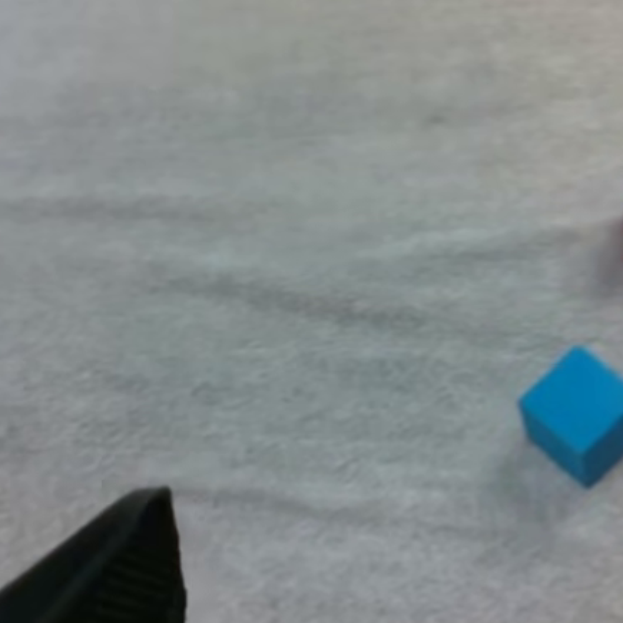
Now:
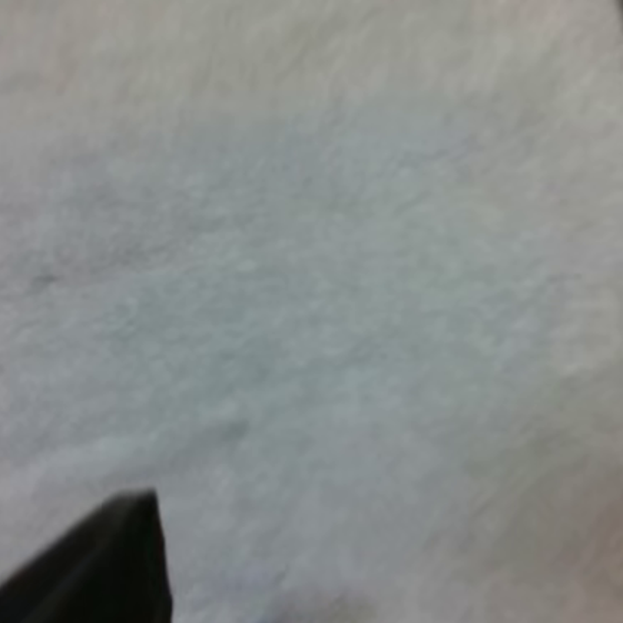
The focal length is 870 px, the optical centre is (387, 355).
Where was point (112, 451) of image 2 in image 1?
[465, 239]
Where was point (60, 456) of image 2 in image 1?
[427, 237]
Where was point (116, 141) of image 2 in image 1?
[503, 30]
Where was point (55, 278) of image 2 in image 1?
[441, 119]
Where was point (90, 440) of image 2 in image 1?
[450, 229]
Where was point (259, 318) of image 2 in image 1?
[596, 162]
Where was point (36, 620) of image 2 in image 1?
on the gripper
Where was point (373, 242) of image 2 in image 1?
out of view
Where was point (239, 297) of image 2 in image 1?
[582, 145]
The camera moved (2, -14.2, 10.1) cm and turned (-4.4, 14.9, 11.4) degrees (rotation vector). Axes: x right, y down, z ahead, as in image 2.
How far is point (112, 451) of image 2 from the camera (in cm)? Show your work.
Match in image 1: (465, 239)
Lens distortion: small
Without the rotation = (465, 239) rotated by (4.4, -14.9, -11.4) degrees = (206, 177)
Disparity in y = 177 - 451 = -274 px
Pixels from centre = 177 - 355 = -178 px
Depth = (focal length · move down - pixels from centre · move ahead) / disparity = (870 · (-14.2) - (-178) · 10.1) / (-274) = (-12354 - (-1797.8)) / (-274) = -10556.2 / (-274) = 38.5 cm
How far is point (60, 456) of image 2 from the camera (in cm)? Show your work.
Match in image 1: (427, 237)
Lens distortion: small
Without the rotation = (427, 237) rotated by (4.4, -14.9, -11.4) degrees = (166, 181)
Disparity in y = 181 - 456 = -275 px
Pixels from centre = 181 - 355 = -174 px
Depth = (focal length · move down - pixels from centre · move ahead) / disparity = (870 · (-14.2) - (-174) · 10.1) / (-275) = (-12354 - (-1757.4)) / (-275) = -10596.6 / (-275) = 38.5 cm
